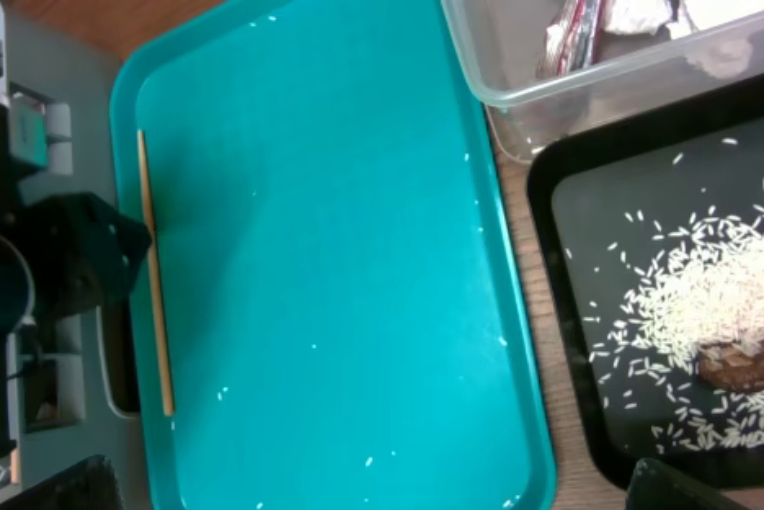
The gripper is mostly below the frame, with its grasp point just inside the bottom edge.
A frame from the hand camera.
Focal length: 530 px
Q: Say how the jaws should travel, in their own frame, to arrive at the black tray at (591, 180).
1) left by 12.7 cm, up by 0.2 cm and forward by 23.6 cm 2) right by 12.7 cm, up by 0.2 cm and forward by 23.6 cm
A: 2
